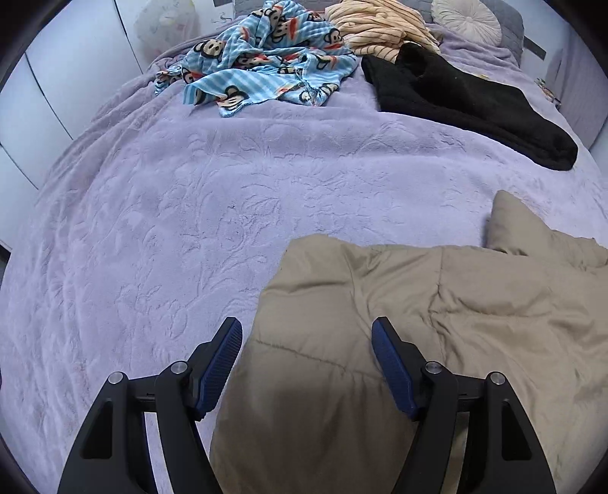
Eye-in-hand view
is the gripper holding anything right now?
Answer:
doesn't look like it's gripping anything
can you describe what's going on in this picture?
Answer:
it's a bed with a lavender textured cover, seen from just behind a black gripper. a puffy tan garment lies in front, and toward the far end there's a blue patterned cloth, a folded black item and a bunched-up peach cloth. there are some cushions at the back and white panels off to the left.
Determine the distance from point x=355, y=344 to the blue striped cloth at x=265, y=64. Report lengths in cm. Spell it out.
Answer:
forty-eight centimetres
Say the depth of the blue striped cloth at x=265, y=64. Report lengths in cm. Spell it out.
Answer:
thirty-three centimetres
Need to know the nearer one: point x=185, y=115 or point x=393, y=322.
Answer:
point x=393, y=322
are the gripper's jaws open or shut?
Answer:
they're open
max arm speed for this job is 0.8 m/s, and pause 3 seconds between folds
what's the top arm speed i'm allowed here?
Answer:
0.8 m/s
